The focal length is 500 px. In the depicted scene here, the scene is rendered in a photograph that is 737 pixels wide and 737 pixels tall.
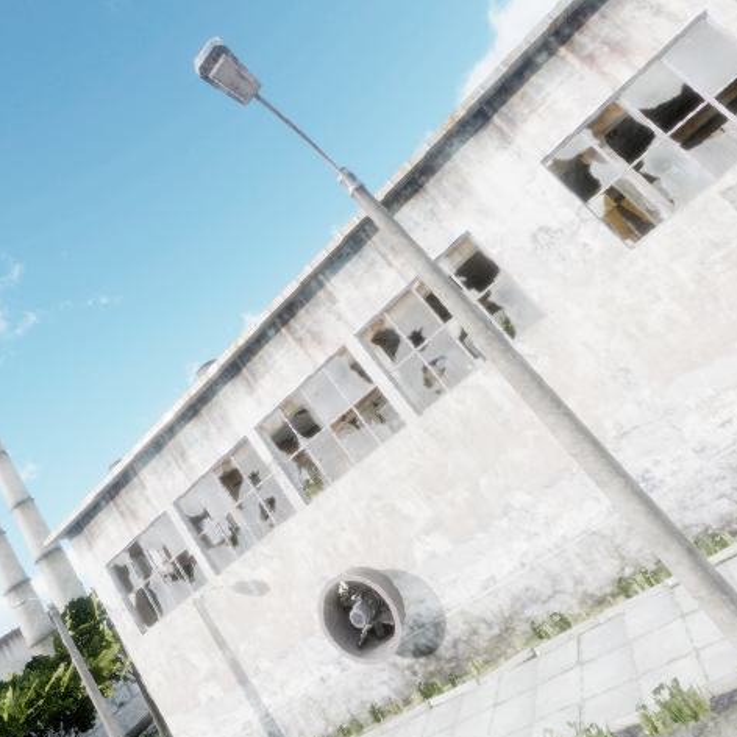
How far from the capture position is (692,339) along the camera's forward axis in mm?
10329

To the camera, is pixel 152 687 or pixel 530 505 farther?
pixel 152 687

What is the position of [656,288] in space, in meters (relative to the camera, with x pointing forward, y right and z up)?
(10.45, 5.66, 1.63)

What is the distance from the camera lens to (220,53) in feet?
19.2

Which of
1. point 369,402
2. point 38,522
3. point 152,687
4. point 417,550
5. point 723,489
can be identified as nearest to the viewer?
point 723,489

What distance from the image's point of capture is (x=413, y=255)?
7.47 meters

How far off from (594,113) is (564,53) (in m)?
1.42

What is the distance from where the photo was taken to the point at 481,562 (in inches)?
478

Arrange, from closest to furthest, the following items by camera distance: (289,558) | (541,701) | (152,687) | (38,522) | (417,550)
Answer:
(541,701) → (417,550) → (289,558) → (152,687) → (38,522)

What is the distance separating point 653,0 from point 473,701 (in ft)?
48.3

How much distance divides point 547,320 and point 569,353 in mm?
827

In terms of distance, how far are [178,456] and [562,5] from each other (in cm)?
1495

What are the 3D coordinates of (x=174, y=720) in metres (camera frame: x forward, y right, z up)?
(16.09, -6.34, -11.34)

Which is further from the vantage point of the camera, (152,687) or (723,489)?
(152,687)

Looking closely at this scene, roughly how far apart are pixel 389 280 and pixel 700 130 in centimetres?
2226

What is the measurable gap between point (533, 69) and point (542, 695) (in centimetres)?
1251

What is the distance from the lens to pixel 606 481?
267 inches

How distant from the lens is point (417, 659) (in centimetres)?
1292

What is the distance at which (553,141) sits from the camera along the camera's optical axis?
10.9 meters

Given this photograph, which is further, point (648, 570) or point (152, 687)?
point (152, 687)

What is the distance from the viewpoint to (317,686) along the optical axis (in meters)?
14.0

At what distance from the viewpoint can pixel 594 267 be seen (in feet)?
35.4

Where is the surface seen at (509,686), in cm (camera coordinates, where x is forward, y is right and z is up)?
(1084, 283, -648)
